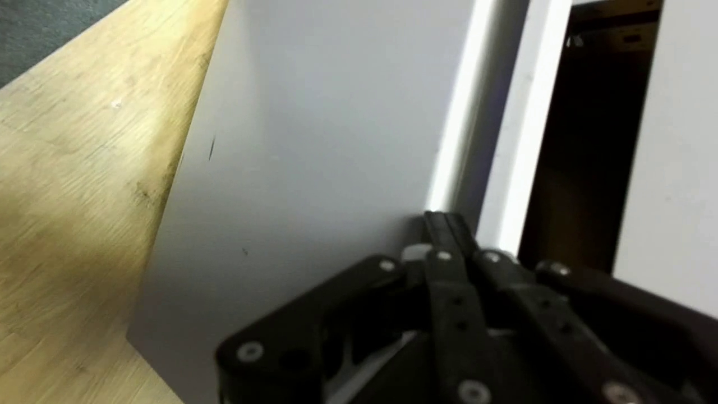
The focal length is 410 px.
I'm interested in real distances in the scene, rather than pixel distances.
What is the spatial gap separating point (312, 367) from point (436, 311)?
0.102ft

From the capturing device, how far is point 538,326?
3.56 inches

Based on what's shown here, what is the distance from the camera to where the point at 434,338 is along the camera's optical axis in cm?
8.8

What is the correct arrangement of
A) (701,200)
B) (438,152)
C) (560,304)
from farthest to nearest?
(701,200) → (438,152) → (560,304)

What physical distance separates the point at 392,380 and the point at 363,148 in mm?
132

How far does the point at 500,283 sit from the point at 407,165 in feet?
0.27

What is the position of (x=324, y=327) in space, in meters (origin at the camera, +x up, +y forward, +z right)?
(-0.030, 0.099, -0.009)

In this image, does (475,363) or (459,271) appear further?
(459,271)

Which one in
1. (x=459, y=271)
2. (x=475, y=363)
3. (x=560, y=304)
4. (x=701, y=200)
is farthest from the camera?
(x=701, y=200)

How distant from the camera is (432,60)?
18.7 centimetres

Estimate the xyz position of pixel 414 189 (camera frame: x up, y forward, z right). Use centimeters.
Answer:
(0.6, 18.0, 2.3)

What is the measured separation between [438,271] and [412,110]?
0.09 metres

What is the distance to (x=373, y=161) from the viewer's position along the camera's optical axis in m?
0.20

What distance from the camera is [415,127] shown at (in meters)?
0.18

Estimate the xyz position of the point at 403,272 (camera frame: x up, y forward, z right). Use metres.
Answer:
(-0.021, 0.124, 0.013)

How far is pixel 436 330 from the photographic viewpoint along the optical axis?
90 mm

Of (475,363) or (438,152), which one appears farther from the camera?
(438,152)

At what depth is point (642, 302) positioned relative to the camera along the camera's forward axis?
105mm

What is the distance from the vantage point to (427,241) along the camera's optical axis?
16.2 centimetres

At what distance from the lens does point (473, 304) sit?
0.10 m

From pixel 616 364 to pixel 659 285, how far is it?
0.749 feet
